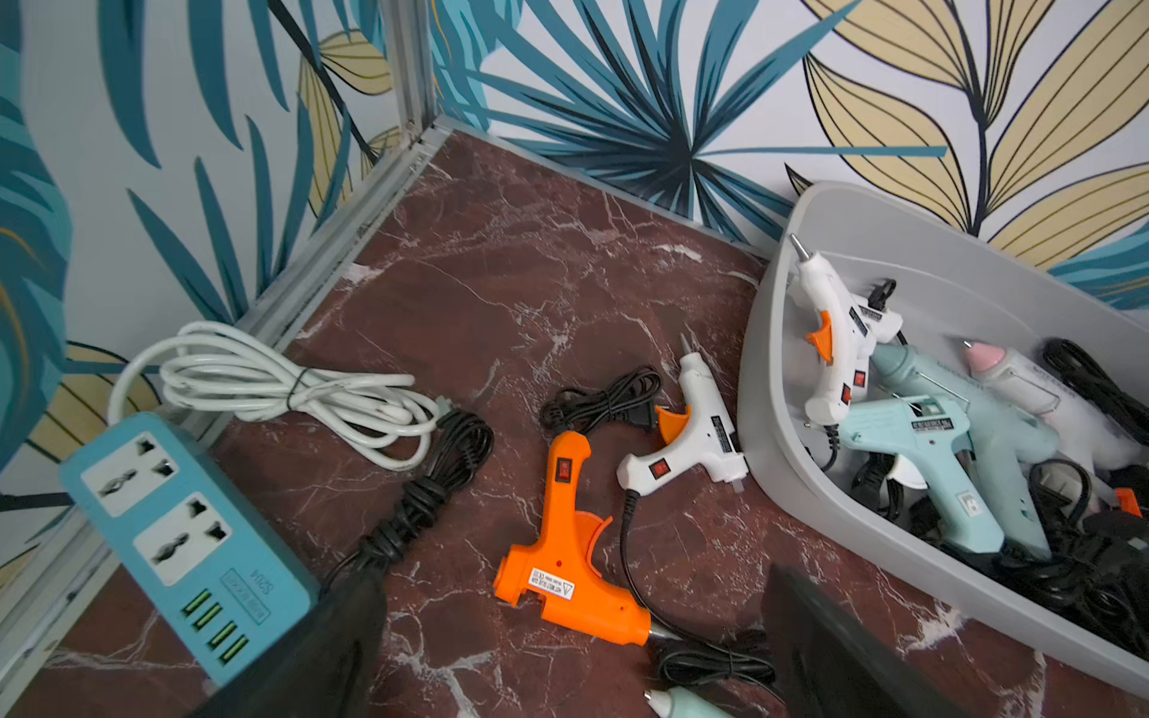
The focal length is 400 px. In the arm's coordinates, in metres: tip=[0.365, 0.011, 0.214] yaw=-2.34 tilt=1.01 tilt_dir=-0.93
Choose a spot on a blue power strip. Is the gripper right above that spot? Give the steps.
Blue power strip: pixel (205, 557)
Spot straight below the gripper: (498, 595)
Gap right in the image: about -0.160 m
Gap up in the image: about 0.016 m
Image right, in the arm's axes = (cos(yaw), sin(yaw)) = (cos(-2.34), sin(-2.34)) = (-0.696, -0.718)
Image up, in the arm's axes = (-sin(yaw), cos(yaw)) = (0.718, -0.696)
Move = gap right * image right + gap up * image up = -0.160 * (-0.696, -0.718) + 0.016 * (0.718, -0.696) = (0.123, 0.104) m
New position = tip + move = (0.365, 0.011) + (0.123, 0.104) = (0.488, 0.115) m
Length of the move = sqrt(0.123^2 + 0.104^2) = 0.161 m
Lined up (within 0.02 m)? 0.161 >= 0.02, so no
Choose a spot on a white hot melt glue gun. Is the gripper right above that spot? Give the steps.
White hot melt glue gun: pixel (700, 437)
Spot straight below the gripper: (498, 595)
Gap right in the image: about 0.148 m
Gap up in the image: about 0.103 m
Image right, in the arm's axes = (cos(yaw), sin(yaw)) = (cos(-2.34), sin(-2.34)) = (-0.696, -0.718)
Image up, in the arm's axes = (-sin(yaw), cos(yaw)) = (0.718, -0.696)
Move = gap right * image right + gap up * image up = 0.148 * (-0.696, -0.718) + 0.103 * (0.718, -0.696) = (-0.029, -0.178) m
New position = tip + move = (0.365, 0.011) + (-0.029, -0.178) = (0.336, -0.167) m
Length of the move = sqrt((-0.029)^2 + (-0.178)^2) = 0.180 m
Lined up (within 0.02 m)? 0.180 >= 0.02, so no
